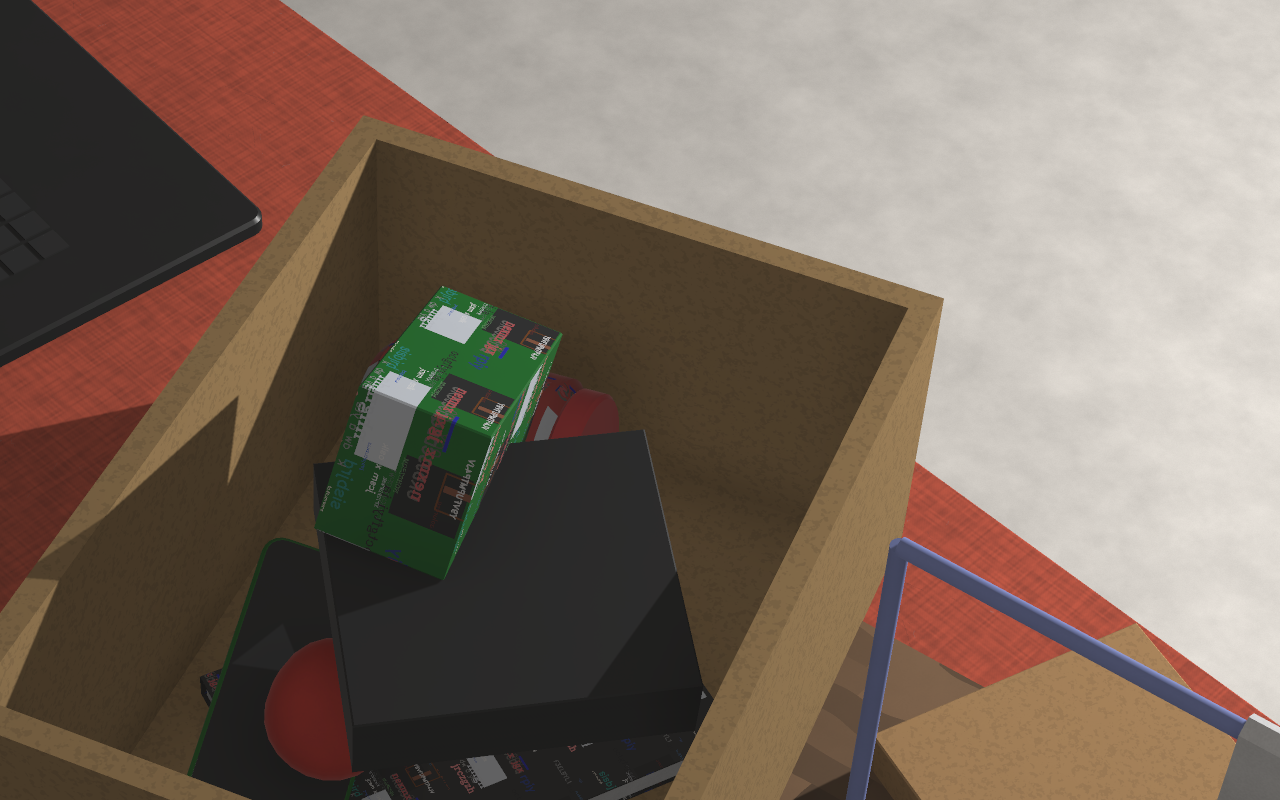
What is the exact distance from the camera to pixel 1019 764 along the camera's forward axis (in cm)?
139.8

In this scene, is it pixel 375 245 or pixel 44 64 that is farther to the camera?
pixel 44 64

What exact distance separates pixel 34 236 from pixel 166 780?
1.690 ft

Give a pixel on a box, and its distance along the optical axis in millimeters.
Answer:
[435, 430], 1276 millimeters

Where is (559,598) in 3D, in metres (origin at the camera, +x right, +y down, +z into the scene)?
(-0.035, 0.086, 1.302)

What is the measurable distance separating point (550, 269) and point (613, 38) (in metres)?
1.395

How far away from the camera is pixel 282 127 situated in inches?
67.41

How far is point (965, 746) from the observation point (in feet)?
4.605

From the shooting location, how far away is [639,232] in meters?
1.430

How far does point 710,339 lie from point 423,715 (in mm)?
286

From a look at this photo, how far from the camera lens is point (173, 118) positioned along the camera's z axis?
1713mm

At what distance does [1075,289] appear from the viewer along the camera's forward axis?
8.646 feet

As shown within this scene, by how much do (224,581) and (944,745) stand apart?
35.4 centimetres

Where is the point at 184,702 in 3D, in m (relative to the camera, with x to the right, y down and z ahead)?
(-0.216, 0.144, 1.424)

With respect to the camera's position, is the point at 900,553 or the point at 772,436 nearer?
the point at 900,553

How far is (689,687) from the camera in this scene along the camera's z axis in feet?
4.204

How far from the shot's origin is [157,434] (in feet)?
4.318
